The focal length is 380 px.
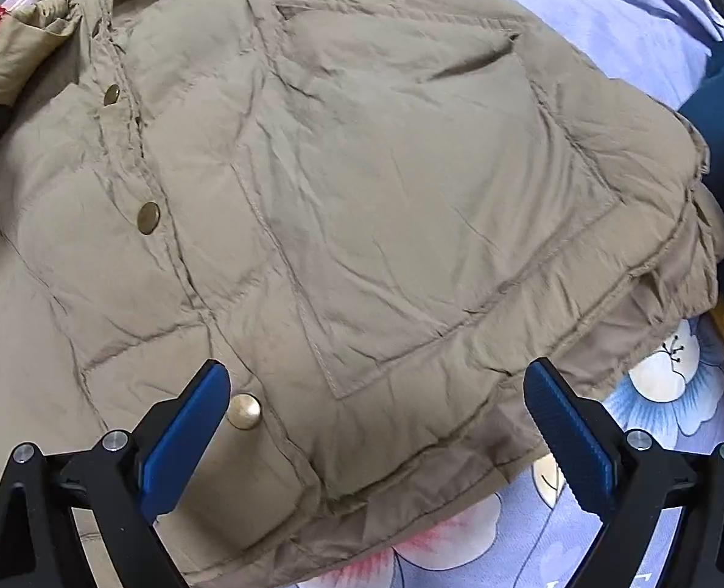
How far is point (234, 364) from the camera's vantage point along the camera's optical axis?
171mm

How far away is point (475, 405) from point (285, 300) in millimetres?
100

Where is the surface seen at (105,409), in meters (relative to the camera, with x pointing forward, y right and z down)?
(0.157, -0.135, 0.065)

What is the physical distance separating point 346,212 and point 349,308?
0.146 ft

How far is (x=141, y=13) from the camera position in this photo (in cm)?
19.4

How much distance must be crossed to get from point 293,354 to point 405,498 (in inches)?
3.51

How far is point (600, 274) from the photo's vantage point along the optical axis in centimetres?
15.2

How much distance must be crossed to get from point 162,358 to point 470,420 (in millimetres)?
149

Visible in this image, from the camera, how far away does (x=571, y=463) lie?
7.6 cm

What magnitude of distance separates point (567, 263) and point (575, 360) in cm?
5.0

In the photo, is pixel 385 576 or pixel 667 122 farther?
pixel 385 576

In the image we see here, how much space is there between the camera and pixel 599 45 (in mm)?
209

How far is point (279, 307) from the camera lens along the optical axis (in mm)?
176

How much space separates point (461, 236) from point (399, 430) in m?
0.095

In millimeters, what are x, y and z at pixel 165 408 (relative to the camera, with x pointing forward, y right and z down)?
(85, -51, 31)

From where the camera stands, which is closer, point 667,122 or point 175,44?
point 667,122

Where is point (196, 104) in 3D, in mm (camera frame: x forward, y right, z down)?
(182, -97, -107)

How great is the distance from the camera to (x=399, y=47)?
0.582 feet

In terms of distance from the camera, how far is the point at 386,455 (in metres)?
0.162

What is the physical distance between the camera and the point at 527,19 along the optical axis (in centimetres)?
18.3
